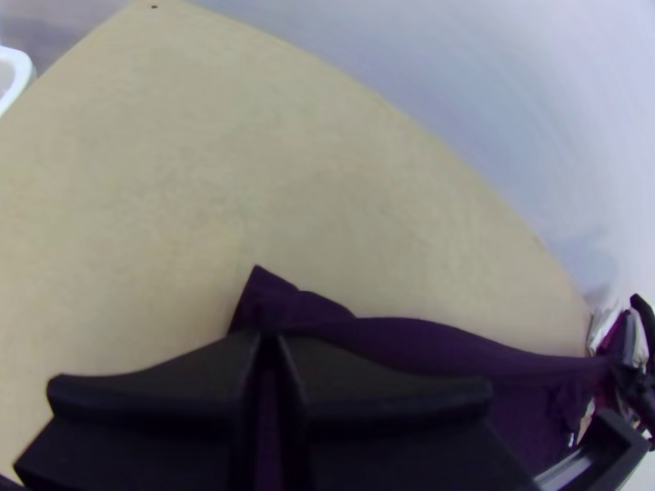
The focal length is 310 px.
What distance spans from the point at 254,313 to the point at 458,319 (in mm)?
178

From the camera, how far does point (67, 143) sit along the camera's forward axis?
0.132m

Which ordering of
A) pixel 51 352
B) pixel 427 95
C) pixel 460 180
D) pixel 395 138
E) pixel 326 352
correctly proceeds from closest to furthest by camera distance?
pixel 326 352 < pixel 51 352 < pixel 395 138 < pixel 460 180 < pixel 427 95

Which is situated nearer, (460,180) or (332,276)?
(332,276)

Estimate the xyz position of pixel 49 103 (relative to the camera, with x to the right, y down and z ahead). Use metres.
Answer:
(-0.177, -0.099, 0.130)

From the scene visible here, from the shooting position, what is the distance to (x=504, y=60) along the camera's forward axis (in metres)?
0.278

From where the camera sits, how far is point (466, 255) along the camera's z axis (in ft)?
0.916

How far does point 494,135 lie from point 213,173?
0.382 meters

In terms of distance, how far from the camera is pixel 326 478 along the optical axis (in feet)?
0.108

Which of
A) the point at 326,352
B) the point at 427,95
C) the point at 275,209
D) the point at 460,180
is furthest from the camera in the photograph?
the point at 427,95

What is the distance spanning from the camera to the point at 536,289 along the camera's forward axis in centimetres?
36.0

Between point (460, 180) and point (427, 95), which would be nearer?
point (460, 180)

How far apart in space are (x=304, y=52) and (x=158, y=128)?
0.173 m

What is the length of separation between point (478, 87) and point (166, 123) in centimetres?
35.2

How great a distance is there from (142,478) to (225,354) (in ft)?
0.139

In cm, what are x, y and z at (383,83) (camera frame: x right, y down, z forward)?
(7.7, -20.0, 35.1)

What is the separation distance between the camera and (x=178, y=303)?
144 millimetres

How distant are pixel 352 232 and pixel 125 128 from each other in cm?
16.4

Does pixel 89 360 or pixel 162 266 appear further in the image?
pixel 162 266

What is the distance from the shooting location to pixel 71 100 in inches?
5.47

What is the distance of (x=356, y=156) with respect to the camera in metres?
0.242

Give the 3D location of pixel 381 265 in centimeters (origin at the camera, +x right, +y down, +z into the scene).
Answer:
(3.8, 1.4, 21.9)

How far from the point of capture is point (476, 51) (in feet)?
0.923
